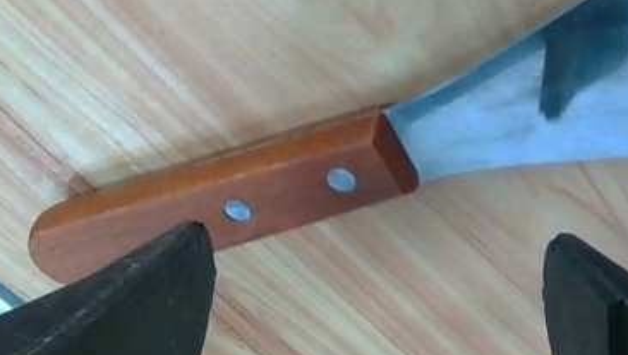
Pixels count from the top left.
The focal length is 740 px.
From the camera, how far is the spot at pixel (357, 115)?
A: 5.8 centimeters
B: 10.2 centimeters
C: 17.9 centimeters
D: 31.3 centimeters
C
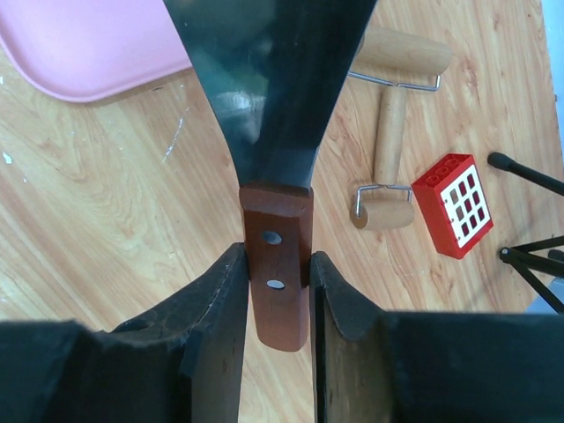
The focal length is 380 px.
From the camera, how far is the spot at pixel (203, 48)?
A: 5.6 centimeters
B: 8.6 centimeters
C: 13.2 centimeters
B
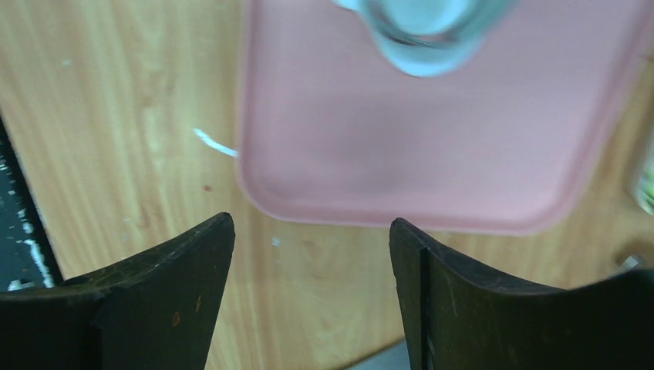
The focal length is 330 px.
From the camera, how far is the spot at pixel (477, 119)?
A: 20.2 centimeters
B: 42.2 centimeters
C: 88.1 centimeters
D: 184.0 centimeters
A
